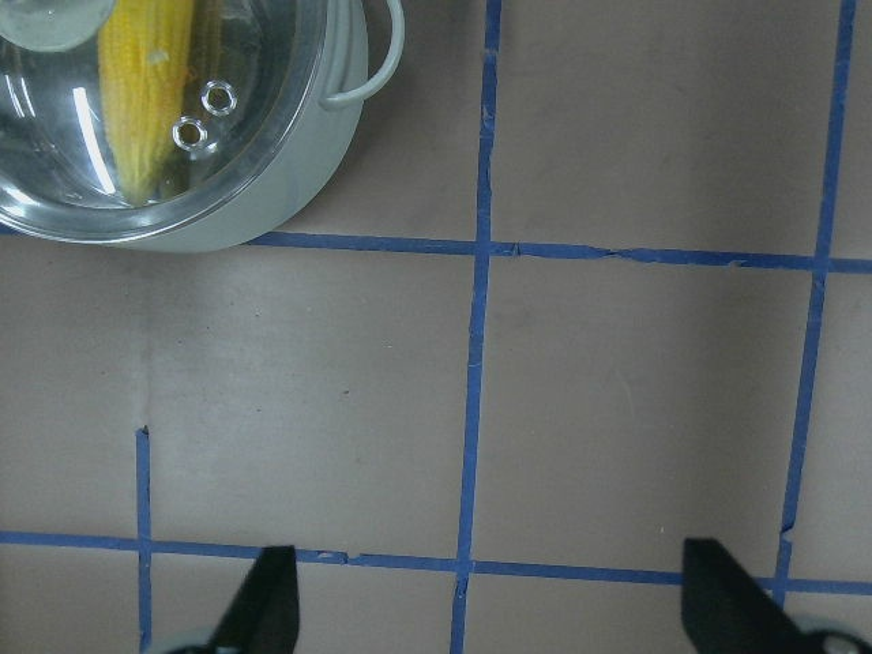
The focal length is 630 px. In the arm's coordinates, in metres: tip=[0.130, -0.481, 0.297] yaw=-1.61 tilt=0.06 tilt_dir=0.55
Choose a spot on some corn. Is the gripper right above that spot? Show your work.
Corn: pixel (143, 41)
Going straight down, the gripper lands at: (471, 382)
Gap right in the image ≈ -0.177 m
Gap up in the image ≈ 0.207 m
Image right, in the arm's axes = (cos(yaw), sin(yaw)) = (cos(-1.61), sin(-1.61)) = (-0.039, -0.999)
Image up, in the arm's axes = (-sin(yaw), cos(yaw)) = (0.999, -0.039)
Move = gap right × image right + gap up × image up = -0.177 × (-0.039, -0.999) + 0.207 × (0.999, -0.039) = (0.214, 0.169) m
New position = tip + move = (0.130, -0.481) + (0.214, 0.169) = (0.344, -0.312) m
Distance to move = √(0.214² + 0.169²) = 0.273 m
Lined up (within 0.02 m)? 0.273 ≥ 0.02, so no
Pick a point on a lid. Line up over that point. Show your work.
Lid: pixel (138, 123)
Going straight down, the gripper lands at: (471, 382)
Gap right in the image ≈ -0.186 m
Gap up in the image ≈ 0.165 m
Image right, in the arm's axes = (cos(yaw), sin(yaw)) = (cos(-1.61), sin(-1.61)) = (-0.039, -0.999)
Image up, in the arm's axes = (-sin(yaw), cos(yaw)) = (0.999, -0.039)
Move = gap right × image right + gap up × image up = -0.186 × (-0.039, -0.999) + 0.165 × (0.999, -0.039) = (0.172, 0.179) m
New position = tip + move = (0.130, -0.481) + (0.172, 0.179) = (0.302, -0.302) m
Distance to move = √(0.172² + 0.179²) = 0.248 m
Lined up before the move (within 0.02 m)? 0.248 ≥ 0.02, so no
